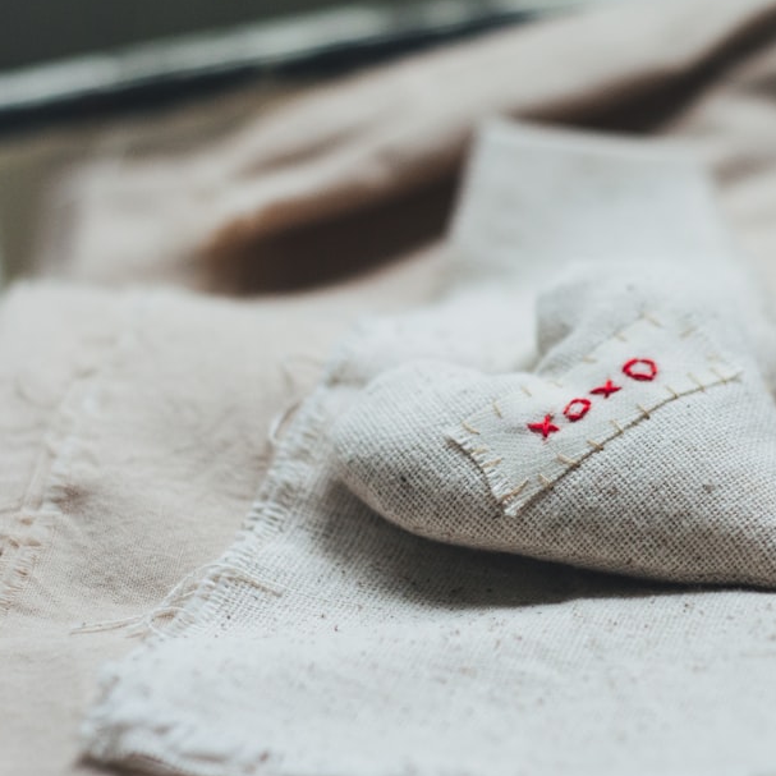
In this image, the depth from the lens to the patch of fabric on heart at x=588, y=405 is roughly 29.9 cm.
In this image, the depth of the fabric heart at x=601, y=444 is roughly 29.4 cm.
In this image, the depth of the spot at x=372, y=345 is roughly 33.1 cm.
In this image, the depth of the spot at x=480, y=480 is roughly 29.2 cm.
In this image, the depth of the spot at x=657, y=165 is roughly 40.5 cm.
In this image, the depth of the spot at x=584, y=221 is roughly 39.1 cm.
